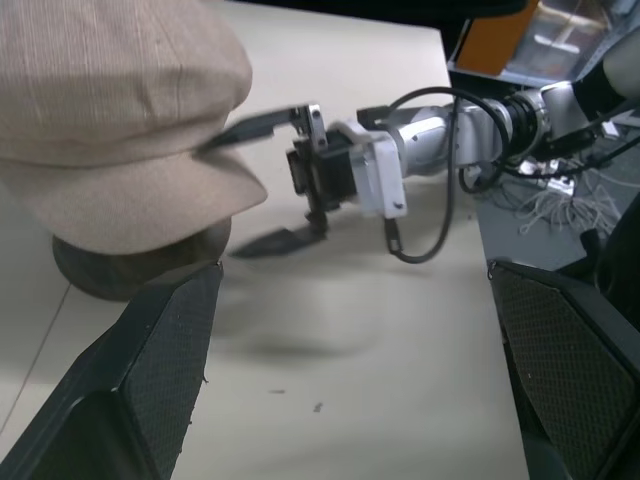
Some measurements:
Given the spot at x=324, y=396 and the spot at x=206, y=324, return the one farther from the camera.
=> The spot at x=324, y=396 is further.
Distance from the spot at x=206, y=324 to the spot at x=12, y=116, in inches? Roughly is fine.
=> That's roughly 7 inches.
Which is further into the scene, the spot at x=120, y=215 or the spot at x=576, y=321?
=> the spot at x=120, y=215
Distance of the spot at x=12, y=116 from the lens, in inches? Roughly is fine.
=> 7 inches.
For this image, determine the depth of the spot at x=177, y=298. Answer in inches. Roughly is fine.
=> Around 3 inches.
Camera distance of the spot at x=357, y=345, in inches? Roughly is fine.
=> Depth: 13 inches.
